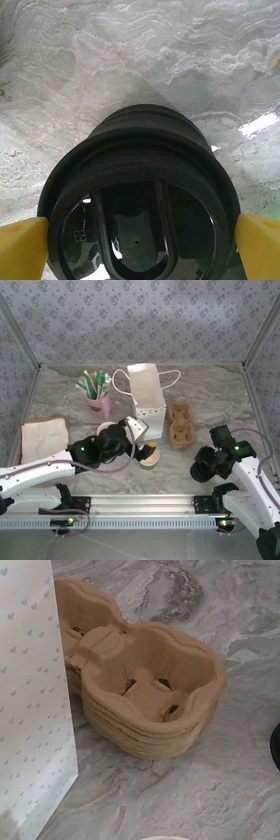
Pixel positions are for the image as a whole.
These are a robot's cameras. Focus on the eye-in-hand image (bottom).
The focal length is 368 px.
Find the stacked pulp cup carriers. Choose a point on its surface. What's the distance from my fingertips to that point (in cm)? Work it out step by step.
Where the fingertips would meet: pixel (100, 835), depth ≈ 9.3 cm
Stacked pulp cup carriers: pixel (142, 692), depth ≈ 33.7 cm
Ahead = object depth − fingertip depth = 33.7 − 9.3 = 24.4 cm
Right of the fingertips ≈ 4.2 cm
Down from the fingertips ≈ -3.9 cm
Total distance = √(ahead² + right² + down²) = √(24.4² + 4.2² + (-3.9)²) = 25.1 cm
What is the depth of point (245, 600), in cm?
47.9
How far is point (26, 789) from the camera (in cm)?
24.8
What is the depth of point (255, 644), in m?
0.431
